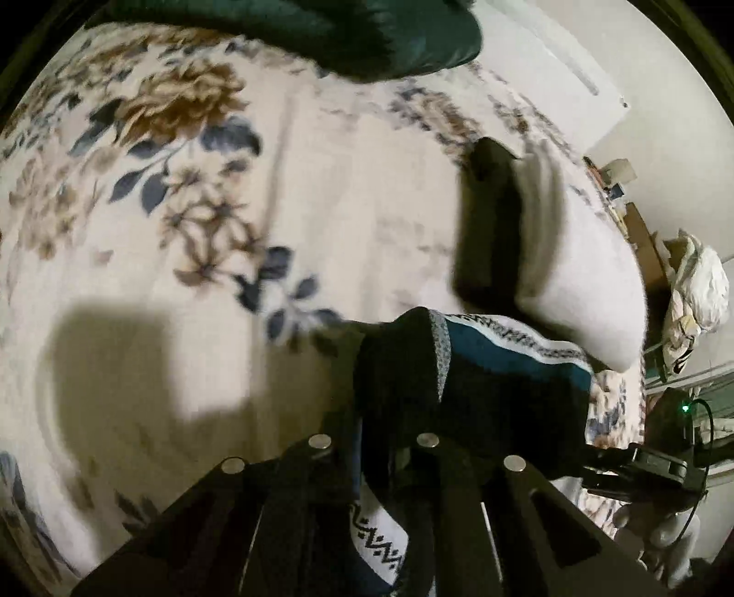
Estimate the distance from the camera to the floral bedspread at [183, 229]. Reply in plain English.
It's 6.0 inches away.
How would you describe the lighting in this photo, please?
Rather dim, with soft shadows
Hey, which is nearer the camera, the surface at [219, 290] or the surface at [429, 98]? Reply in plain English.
The closer one is the surface at [219, 290].
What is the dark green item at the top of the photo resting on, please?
The flower-patterned bedding
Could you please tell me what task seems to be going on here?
Handling or folding clothes
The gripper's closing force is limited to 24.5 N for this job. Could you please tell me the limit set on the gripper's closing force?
24.5 N
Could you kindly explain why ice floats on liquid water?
Ice floats because it is less dense than liquid water.
